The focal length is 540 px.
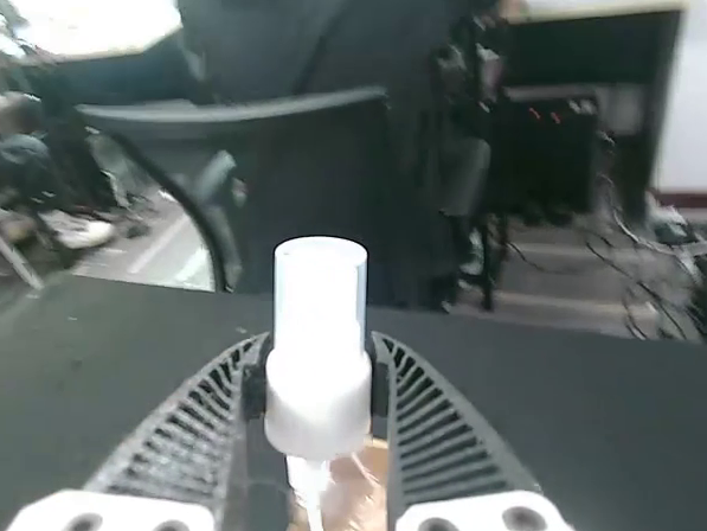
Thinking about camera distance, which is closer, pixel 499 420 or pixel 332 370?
pixel 332 370

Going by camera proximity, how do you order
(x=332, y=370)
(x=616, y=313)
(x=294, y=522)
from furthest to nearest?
(x=616, y=313) → (x=294, y=522) → (x=332, y=370)

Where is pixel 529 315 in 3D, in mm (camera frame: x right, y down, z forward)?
(490, 140, 1503)

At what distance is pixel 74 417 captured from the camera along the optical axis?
559 mm

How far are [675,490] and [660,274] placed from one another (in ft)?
4.23

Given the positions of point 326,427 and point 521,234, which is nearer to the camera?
point 326,427

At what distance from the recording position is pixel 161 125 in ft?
2.37

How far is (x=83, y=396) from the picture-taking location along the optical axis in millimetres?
578

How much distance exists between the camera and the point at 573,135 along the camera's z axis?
1.52 metres

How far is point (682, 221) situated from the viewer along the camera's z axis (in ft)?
5.27

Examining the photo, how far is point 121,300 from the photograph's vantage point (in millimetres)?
687

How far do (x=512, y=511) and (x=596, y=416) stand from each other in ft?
1.34

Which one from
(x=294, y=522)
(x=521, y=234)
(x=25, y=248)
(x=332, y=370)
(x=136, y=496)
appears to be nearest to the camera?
(x=136, y=496)

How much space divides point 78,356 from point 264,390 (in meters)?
0.59

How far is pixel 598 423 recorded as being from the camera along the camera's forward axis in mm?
432

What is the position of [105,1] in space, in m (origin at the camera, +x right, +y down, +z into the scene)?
(-1.029, -1.097, 2.218)

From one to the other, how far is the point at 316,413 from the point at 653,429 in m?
0.39

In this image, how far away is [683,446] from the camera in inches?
15.99

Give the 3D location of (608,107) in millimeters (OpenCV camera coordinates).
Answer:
(708, -440, 1506)

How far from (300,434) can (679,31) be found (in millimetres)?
1599

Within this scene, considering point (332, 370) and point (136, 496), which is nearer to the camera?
point (136, 496)

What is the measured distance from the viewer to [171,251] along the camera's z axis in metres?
2.15

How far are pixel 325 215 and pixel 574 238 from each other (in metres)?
1.17
